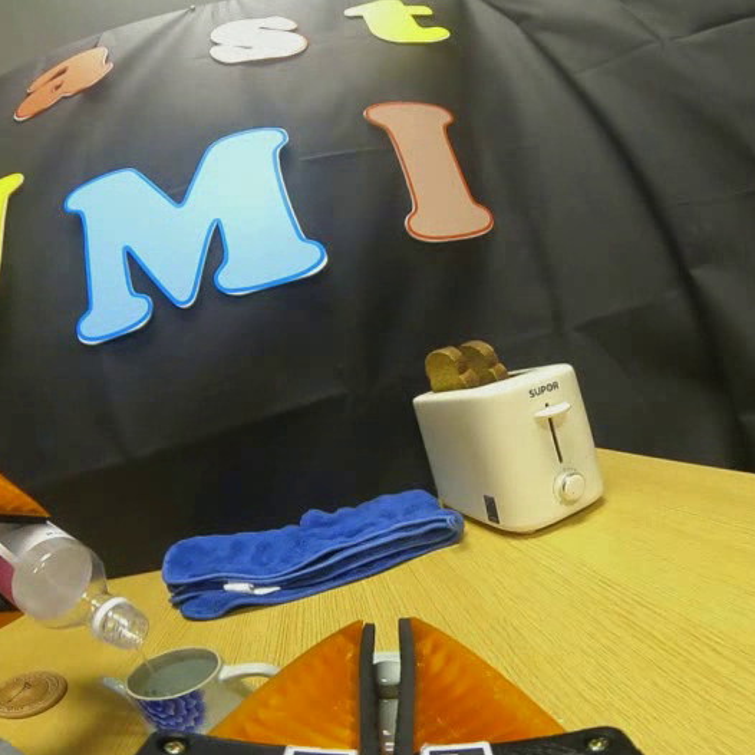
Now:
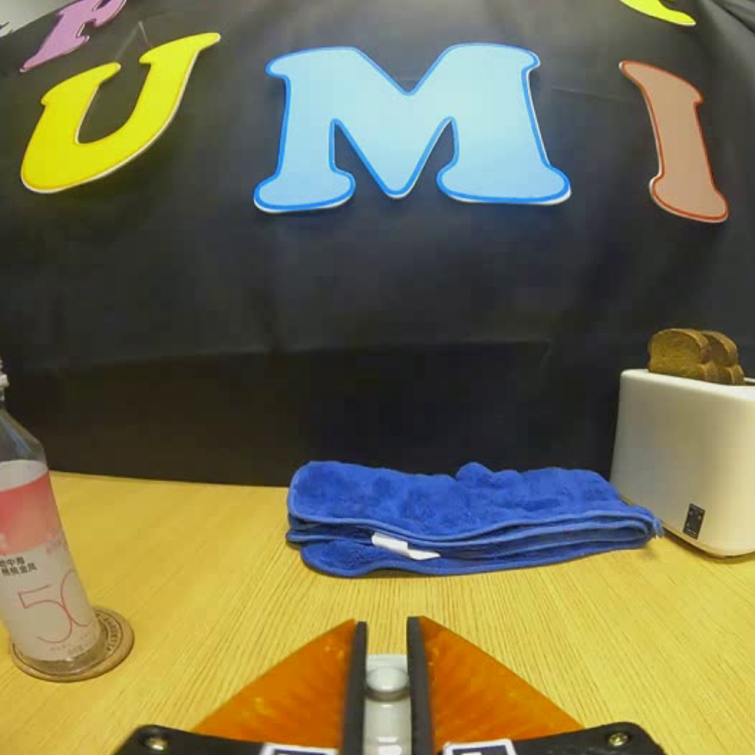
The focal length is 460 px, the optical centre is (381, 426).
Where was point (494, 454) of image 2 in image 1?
[328, 497]
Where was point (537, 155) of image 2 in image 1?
[294, 233]
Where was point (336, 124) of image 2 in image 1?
[127, 250]
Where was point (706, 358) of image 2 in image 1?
[463, 368]
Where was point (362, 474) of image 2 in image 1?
[220, 541]
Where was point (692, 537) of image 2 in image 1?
[496, 522]
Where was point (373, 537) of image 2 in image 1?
[226, 585]
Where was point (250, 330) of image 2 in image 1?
[104, 443]
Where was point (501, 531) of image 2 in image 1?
[322, 558]
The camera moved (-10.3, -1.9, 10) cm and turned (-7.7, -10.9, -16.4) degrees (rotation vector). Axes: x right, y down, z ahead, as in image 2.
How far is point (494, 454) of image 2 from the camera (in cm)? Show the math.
Same point in image 1: (328, 497)
Lens distortion: too large to triangulate
Depth by eye: about 54.5 cm
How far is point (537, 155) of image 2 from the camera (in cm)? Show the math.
Same point in image 1: (294, 233)
Lens distortion: too large to triangulate
Depth by eye: about 46.1 cm
